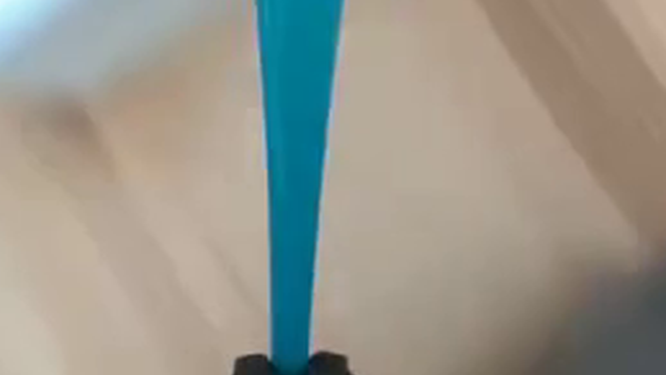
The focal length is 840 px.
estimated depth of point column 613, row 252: 23.1 cm
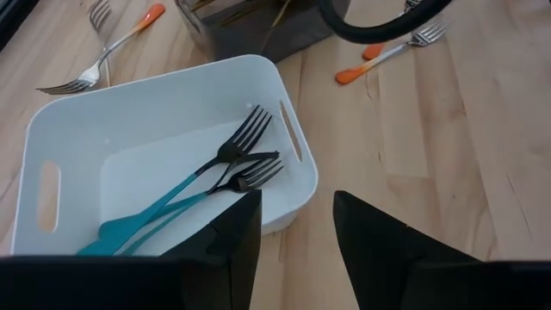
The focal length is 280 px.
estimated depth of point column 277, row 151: 27.1 cm
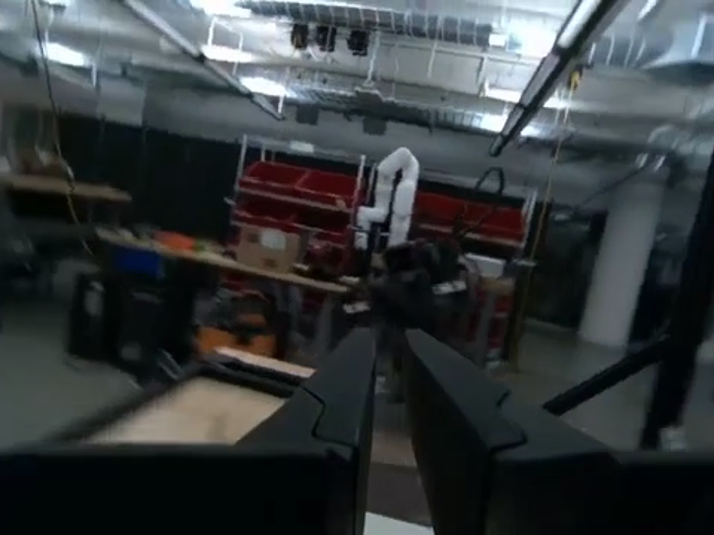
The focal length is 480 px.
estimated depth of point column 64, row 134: 418.4 cm
